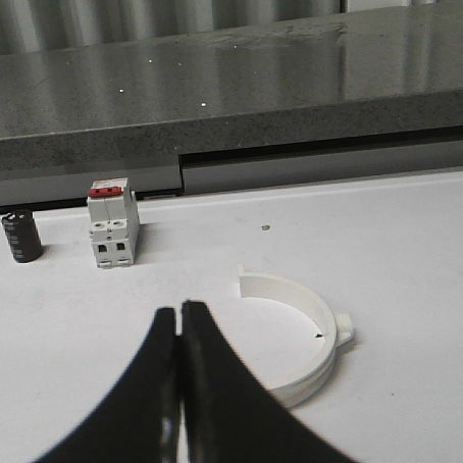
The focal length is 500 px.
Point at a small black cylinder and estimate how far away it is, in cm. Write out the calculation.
Position in the image: (19, 227)
Edges: (14, 211), (30, 261)
Span in the image = sqrt((30 - 14)^2 + (261 - 211)^2) = 52 px
Actual span: about 5.3 cm
Distance from the camera = focal length * actual span / span in the image = 500 * 5.3 / 52 = 51.0 cm
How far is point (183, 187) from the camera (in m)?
0.593
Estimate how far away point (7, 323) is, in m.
0.424
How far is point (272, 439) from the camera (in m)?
0.064
